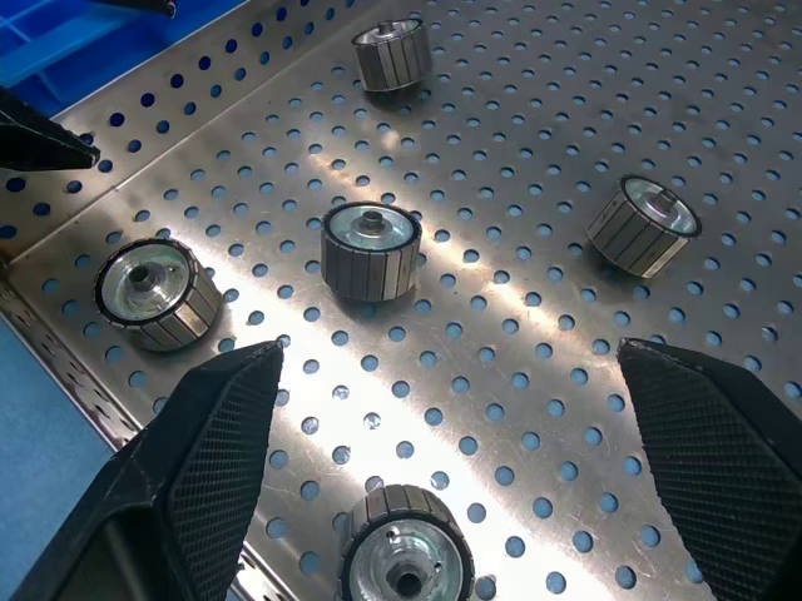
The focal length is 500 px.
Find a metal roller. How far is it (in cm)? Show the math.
Pixel: (644, 226)
Edge pixels: (619, 266), (670, 191)
Size in the image = √((670 − 619)² + (266 − 191)²) = 91 px
Real size ≈ 3.7 cm
Distance from the camera = focal length × real size / size in the image = 500 × 3.7 / 91 = 20.3 cm
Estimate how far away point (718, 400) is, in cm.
7.2
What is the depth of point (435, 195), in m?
0.24
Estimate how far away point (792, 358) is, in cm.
20.3
